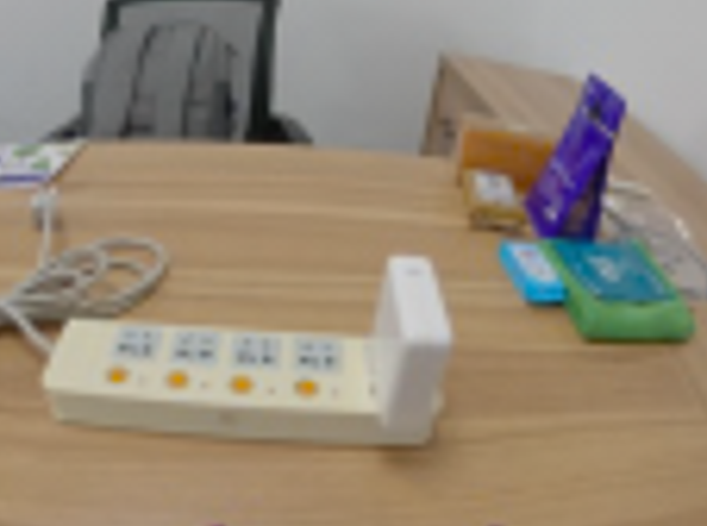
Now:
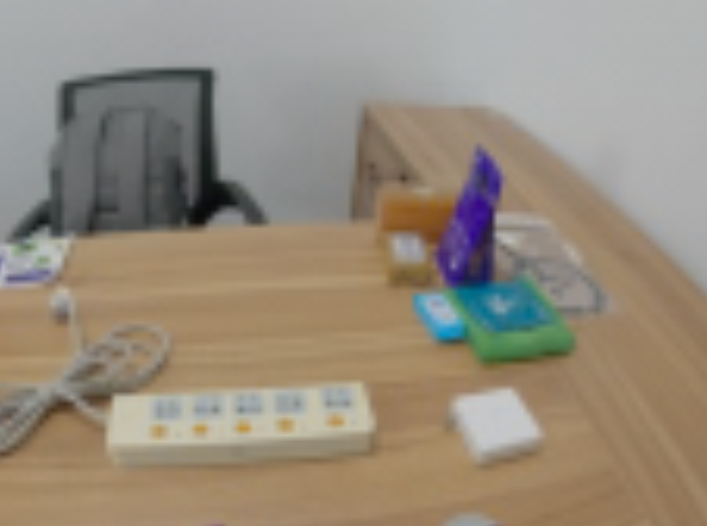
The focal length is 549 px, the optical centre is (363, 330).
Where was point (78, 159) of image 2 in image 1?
[114, 74]
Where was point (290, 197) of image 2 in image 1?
[352, 153]
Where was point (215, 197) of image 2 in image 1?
[268, 132]
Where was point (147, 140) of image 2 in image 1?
[194, 60]
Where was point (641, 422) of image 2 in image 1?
out of view
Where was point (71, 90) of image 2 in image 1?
[118, 5]
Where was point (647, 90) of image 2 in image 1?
out of view
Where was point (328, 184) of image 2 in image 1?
[394, 144]
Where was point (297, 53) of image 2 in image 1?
out of view
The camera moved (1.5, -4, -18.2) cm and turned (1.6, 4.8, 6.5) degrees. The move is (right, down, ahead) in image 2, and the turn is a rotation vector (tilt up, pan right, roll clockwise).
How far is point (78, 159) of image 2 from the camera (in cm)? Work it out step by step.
Same point in image 1: (114, 74)
Lens distortion: too large to triangulate
Estimated depth ≈ 109.3 cm
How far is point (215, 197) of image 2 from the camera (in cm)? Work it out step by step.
Same point in image 1: (268, 132)
Lens distortion: too large to triangulate
Estimated depth ≈ 134.2 cm
